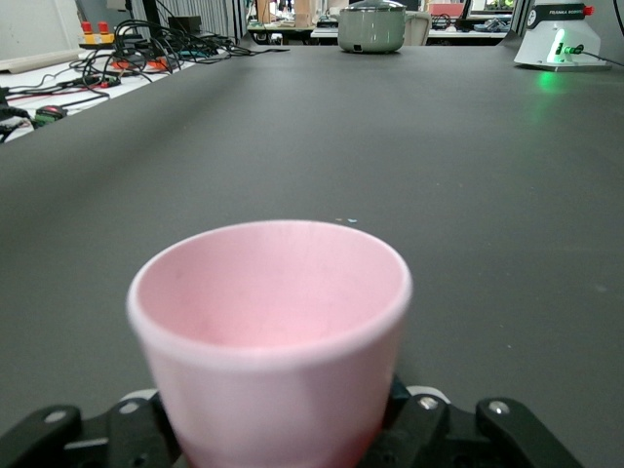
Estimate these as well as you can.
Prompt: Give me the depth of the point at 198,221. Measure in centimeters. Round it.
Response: 30 cm

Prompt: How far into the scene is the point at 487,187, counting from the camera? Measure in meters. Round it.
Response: 0.35 m

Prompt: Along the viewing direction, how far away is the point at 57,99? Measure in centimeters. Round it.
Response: 73 cm

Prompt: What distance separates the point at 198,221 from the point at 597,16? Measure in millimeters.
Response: 1179 mm

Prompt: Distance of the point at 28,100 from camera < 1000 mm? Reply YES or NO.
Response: YES

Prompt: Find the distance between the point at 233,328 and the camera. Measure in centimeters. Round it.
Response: 12 cm

